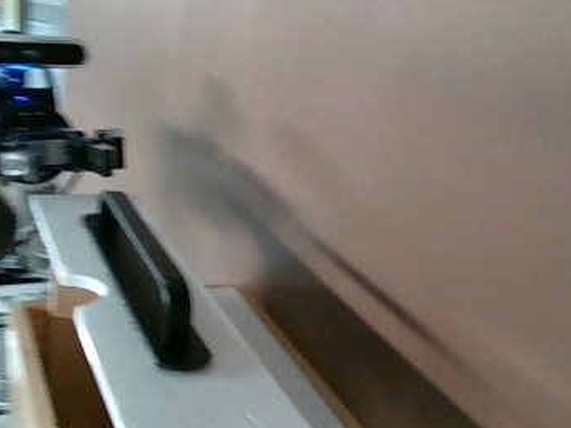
Prompt: Work out how far the spot at pixel 25,332 is from the camera's viewpoint. Report lengths in millimetres. Just the number.
Response: 504

Prompt: The spot at pixel 160,137 is less than 500 millimeters from camera, true?
Response: No.

Prompt: Please verify whether the lens is less than 100 millimeters from the spot at pixel 500,72.
Response: No.

Prompt: what is distance of the spot at pixel 328,348 to the camera
Report lengths in millimetres. Just the number.
Response: 488

Prompt: How much distance separates the camera from the spot at pixel 197,94? Report lengths in millimetres. Just the number.
Response: 732

Prompt: please estimate depth for the spot at pixel 367,323
Report lengths in millimetres. Just the number.
Response: 439

